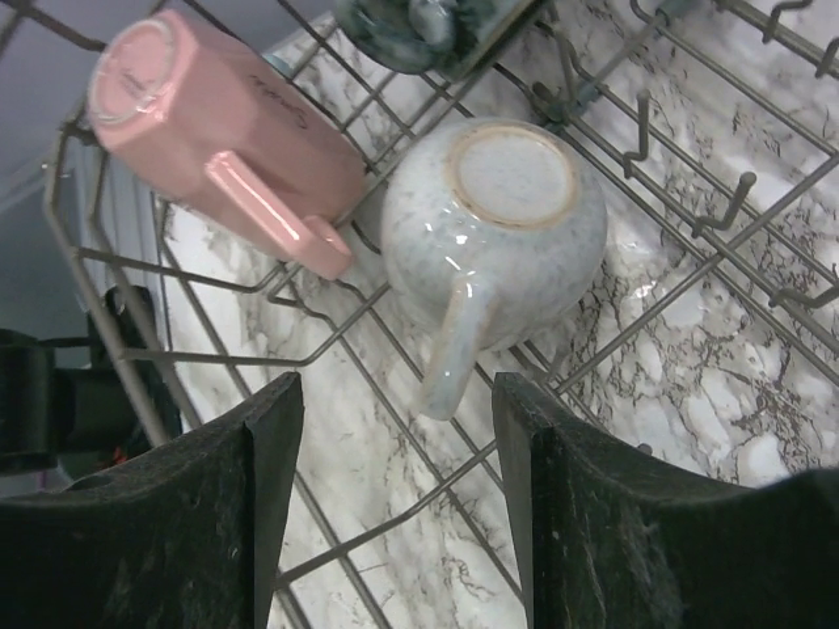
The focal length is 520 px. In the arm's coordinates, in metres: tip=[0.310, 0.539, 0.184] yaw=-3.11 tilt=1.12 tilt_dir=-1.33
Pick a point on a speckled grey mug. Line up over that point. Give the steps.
Speckled grey mug: at (496, 226)
Spot straight below the gripper: (448, 387)
Offset right in the picture ≈ 0.022 m
Offset up in the picture ≈ 0.055 m
Picture right, in the arm's axes = (cos(yaw), sin(yaw)) = (cos(-3.11), sin(-3.11)) = (-1.000, -0.032)
Picture up, in the arm's axes = (-sin(yaw), cos(yaw)) = (0.032, -1.000)
Move = offset right × picture right + offset up × picture up = 0.022 × (-1.000, -0.032) + 0.055 × (0.032, -1.000) = (-0.020, -0.056) m
Goal = tip + move = (0.310, 0.539) + (-0.020, -0.056) = (0.290, 0.483) m
Distance to move = √((-0.020)² + (-0.056)²) = 0.059 m
Lined up before moving (within 0.02 m)? 0.059 ≥ 0.02, so no
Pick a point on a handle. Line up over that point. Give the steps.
Handle: at (310, 241)
Spot straight below the gripper: (448, 387)
Offset right in the picture ≈ -0.060 m
Offset up in the picture ≈ 0.063 m
Picture right, in the arm's axes = (cos(yaw), sin(yaw)) = (cos(-3.11), sin(-3.11)) = (-1.000, -0.032)
Picture up, in the arm's axes = (-sin(yaw), cos(yaw)) = (0.032, -1.000)
Move = offset right × picture right + offset up × picture up = -0.060 × (-1.000, -0.032) + 0.063 × (0.032, -1.000) = (0.062, -0.061) m
Goal = tip + move = (0.310, 0.539) + (0.062, -0.061) = (0.372, 0.478) m
Distance to move = √(0.062² + (-0.061)²) = 0.087 m
Lined up before moving (within 0.02 m)? 0.087 ≥ 0.02, so no
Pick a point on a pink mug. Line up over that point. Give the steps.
Pink mug: at (188, 105)
Spot straight below the gripper: (448, 387)
Offset right in the picture ≈ -0.085 m
Offset up in the picture ≈ 0.107 m
Picture right, in the arm's axes = (cos(yaw), sin(yaw)) = (cos(-3.11), sin(-3.11)) = (-1.000, -0.032)
Picture up, in the arm's axes = (-sin(yaw), cos(yaw)) = (0.032, -1.000)
Move = offset right × picture right + offset up × picture up = -0.085 × (-1.000, -0.032) + 0.107 × (0.032, -1.000) = (0.088, -0.104) m
Goal = tip + move = (0.310, 0.539) + (0.088, -0.104) = (0.398, 0.435) m
Distance to move = √(0.088² + (-0.104)²) = 0.136 m
Lined up before moving (within 0.02 m)? 0.136 ≥ 0.02, so no
